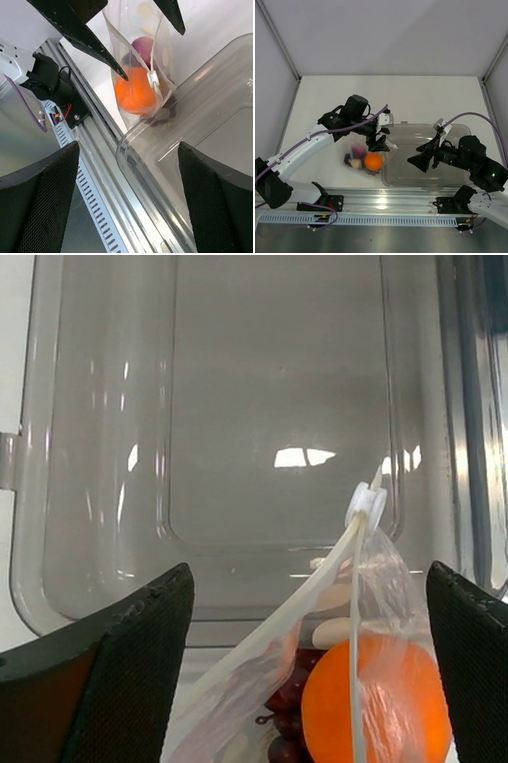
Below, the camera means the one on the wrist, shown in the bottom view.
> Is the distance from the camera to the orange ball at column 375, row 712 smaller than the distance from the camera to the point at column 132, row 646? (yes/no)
no
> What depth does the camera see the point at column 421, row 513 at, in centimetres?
36.9 cm
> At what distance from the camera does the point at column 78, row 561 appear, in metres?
0.338 m
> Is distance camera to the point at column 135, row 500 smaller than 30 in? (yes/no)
yes
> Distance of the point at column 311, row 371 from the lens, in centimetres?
39.6 cm
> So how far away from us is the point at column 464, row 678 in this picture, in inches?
4.3 in
